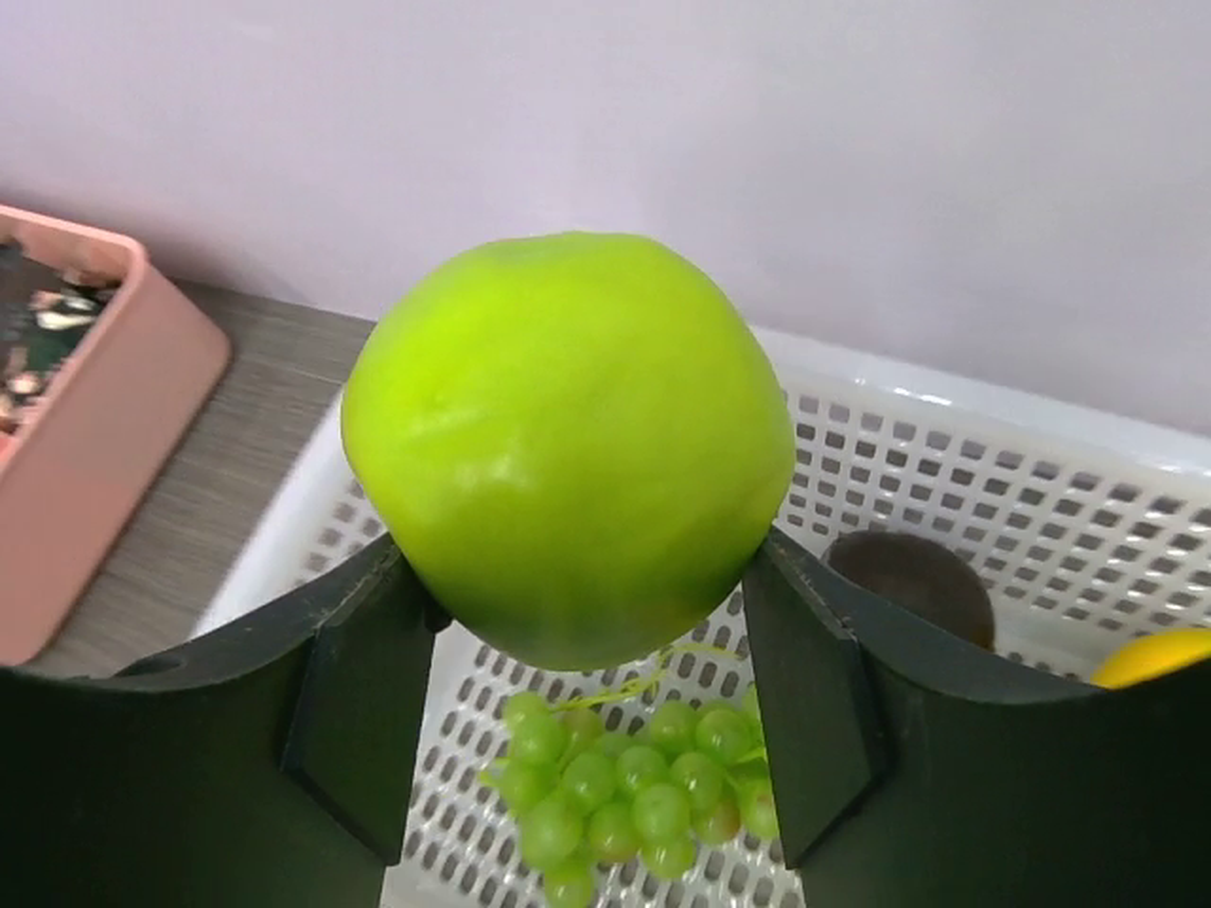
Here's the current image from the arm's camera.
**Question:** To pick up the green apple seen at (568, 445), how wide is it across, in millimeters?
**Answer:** 65 mm

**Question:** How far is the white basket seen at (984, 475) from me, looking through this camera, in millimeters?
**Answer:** 233 mm

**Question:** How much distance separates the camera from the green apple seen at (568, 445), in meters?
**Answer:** 0.103 m

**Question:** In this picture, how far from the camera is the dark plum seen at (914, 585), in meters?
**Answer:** 0.235 m

